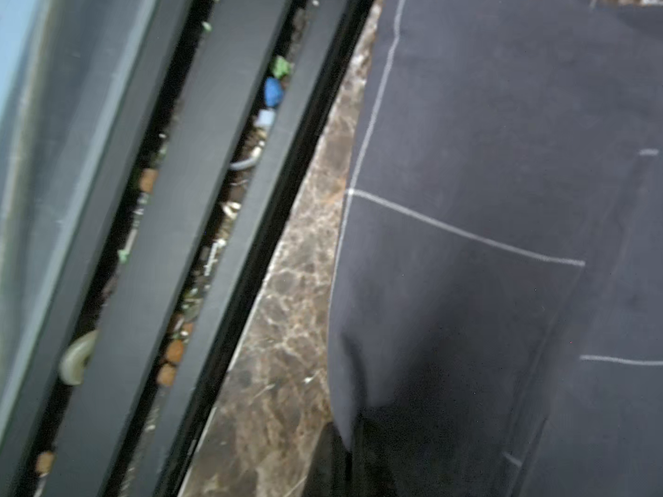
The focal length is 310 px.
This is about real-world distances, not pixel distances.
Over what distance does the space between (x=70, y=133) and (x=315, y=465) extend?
123 mm

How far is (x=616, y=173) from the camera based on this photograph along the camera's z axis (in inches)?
3.75

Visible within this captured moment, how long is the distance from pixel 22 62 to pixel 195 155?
0.06m

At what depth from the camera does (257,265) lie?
0.11 meters

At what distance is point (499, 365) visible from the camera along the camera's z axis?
0.339 ft

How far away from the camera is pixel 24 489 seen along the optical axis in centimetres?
11.9

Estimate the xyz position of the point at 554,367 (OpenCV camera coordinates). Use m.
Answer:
(0.076, 0.037, 0.102)

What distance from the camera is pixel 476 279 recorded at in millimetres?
100

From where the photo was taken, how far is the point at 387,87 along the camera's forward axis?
0.318 ft

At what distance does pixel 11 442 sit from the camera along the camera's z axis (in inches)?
4.55

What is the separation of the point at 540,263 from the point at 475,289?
0.073 ft

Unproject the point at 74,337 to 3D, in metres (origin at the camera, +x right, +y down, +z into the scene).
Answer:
(-0.089, 0.029, 0.113)

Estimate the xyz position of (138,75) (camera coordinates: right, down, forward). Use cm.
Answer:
(-6.2, -5.2, 10.5)

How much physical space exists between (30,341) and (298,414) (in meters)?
0.10

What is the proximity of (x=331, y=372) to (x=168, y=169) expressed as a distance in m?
0.08

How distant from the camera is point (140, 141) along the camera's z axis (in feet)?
0.35

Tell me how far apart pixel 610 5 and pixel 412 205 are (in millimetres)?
83

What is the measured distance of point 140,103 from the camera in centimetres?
10.6
